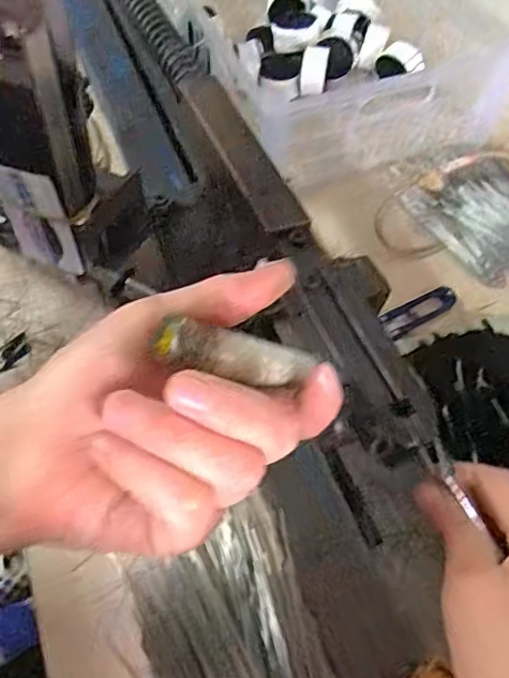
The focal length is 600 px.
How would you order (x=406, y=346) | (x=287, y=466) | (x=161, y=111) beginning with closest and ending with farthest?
(x=287, y=466)
(x=406, y=346)
(x=161, y=111)

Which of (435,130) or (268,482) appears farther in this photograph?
(435,130)

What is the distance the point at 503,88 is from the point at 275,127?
24.3 centimetres

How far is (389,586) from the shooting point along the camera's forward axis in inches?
14.61

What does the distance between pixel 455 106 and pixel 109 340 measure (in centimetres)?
50.3

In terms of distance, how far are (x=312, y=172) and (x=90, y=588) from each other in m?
0.413

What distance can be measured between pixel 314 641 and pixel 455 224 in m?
0.381

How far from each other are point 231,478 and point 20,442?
0.080 metres

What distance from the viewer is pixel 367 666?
0.365 m

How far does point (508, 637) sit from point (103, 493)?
0.137 m

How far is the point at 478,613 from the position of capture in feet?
0.680

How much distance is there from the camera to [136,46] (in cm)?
63.6

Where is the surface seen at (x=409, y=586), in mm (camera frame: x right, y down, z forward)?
(91, 146, 369)

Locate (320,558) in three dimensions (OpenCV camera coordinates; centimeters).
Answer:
(4.1, 13.6, 38.3)

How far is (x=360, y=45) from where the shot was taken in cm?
65.3

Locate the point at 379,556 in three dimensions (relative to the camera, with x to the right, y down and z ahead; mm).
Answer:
(76, 131, 376)

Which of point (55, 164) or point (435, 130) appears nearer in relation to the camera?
point (55, 164)

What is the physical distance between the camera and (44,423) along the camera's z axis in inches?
8.44

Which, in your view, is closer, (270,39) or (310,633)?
(310,633)

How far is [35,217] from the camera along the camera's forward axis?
0.396 m

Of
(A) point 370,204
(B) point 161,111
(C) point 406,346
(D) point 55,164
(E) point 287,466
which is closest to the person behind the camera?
(D) point 55,164

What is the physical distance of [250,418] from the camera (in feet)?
0.633

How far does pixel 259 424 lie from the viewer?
7.70 inches
